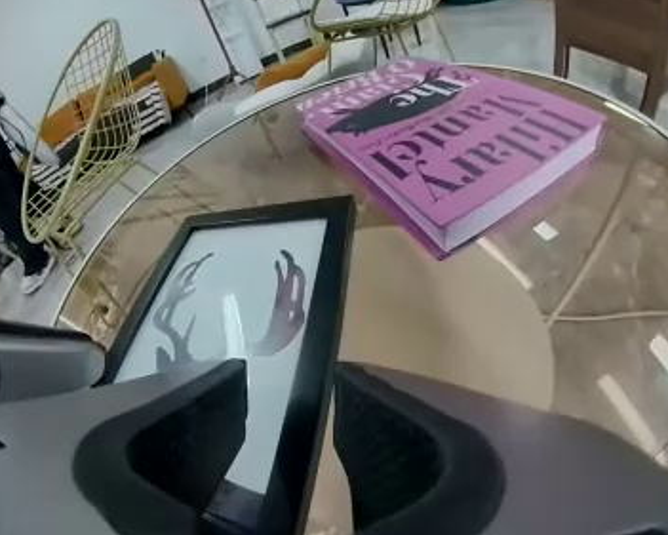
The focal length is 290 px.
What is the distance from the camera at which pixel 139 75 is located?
6.335 ft

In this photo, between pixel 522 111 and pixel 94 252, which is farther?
pixel 94 252

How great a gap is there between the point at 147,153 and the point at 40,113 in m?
1.67

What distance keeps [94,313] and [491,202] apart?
0.35m

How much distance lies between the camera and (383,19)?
54.0 centimetres

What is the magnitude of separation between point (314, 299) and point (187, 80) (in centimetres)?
315.3

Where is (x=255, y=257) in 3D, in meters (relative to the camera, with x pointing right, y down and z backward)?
(-0.051, -0.006, -0.186)

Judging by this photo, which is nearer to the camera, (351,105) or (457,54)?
(351,105)

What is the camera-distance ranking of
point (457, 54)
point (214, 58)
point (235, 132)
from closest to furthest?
point (235, 132)
point (457, 54)
point (214, 58)

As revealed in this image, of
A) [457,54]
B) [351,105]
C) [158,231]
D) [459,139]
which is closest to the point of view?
[459,139]

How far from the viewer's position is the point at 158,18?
1.72 meters

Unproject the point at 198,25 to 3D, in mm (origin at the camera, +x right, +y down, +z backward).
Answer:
(-1210, -2235, -1916)

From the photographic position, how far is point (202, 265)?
0.640 feet

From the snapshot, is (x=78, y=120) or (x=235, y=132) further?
(x=78, y=120)

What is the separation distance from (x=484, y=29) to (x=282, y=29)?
185.3cm

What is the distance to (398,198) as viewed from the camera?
159 mm

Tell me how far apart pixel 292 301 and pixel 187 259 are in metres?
0.10

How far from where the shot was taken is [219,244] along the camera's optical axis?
0.20 metres

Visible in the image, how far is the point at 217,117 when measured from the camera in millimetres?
958

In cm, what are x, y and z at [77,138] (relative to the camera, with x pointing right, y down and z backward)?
(-226.4, -108.7, -177.8)

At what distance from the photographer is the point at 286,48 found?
2372 millimetres

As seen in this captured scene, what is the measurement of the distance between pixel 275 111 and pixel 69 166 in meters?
2.75

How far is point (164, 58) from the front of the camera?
194.6cm
